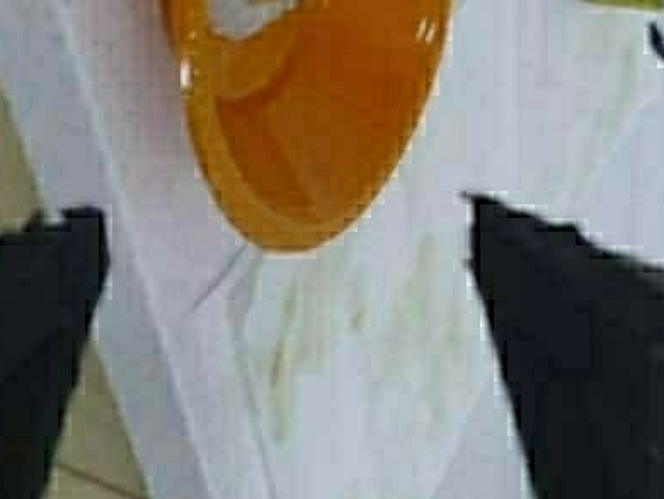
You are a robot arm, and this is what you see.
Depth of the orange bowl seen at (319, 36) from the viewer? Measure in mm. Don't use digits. four hundred two millimetres
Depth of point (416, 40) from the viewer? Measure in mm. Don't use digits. four hundred one millimetres
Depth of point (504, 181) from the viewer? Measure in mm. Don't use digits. six hundred thirty-four millimetres
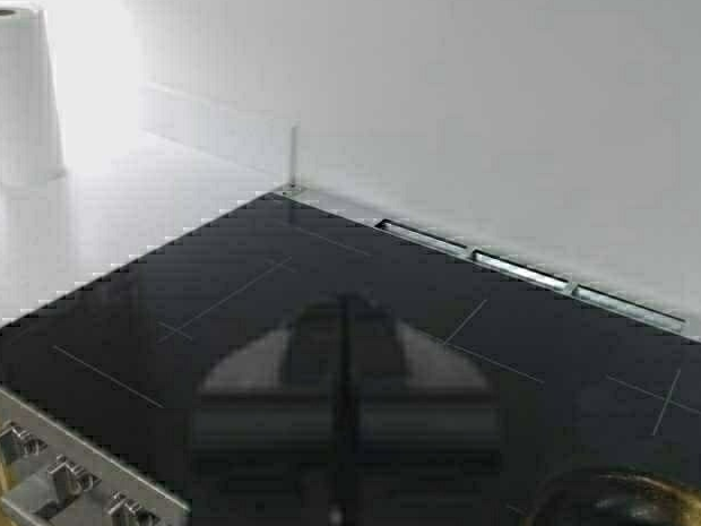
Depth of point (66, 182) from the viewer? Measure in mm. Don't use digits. one thousand one hundred forty-three millimetres
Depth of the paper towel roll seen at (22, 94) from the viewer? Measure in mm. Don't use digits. one thousand forty-six millimetres
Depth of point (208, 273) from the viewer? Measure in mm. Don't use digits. nine hundred sixty-two millimetres
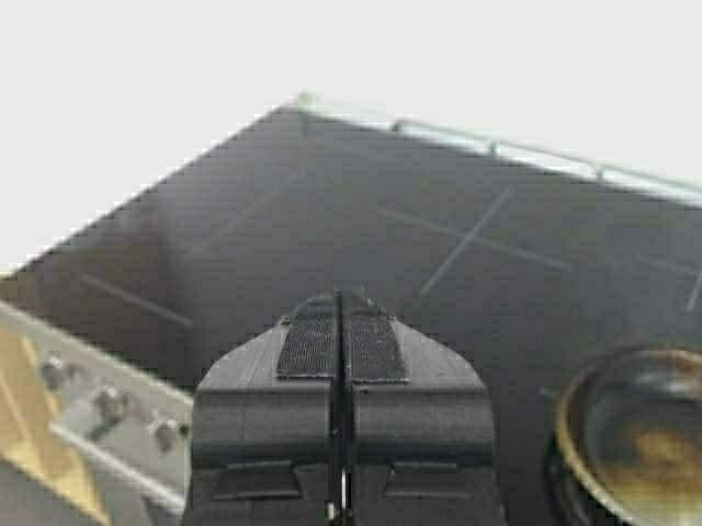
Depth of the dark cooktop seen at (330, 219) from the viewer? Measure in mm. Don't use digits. eight hundred seventy-three millimetres
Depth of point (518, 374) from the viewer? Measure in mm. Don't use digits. six hundred seventy millimetres
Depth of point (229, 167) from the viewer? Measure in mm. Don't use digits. nine hundred seventy-nine millimetres
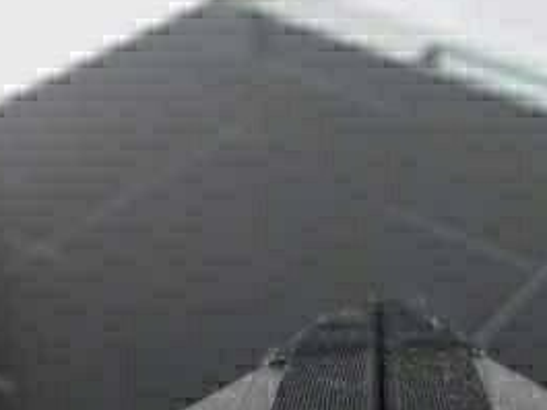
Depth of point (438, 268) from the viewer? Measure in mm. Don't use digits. eight hundred forty-six millimetres
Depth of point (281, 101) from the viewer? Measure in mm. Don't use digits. one thousand seventeen millimetres
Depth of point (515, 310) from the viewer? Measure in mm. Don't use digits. eight hundred thirteen millimetres
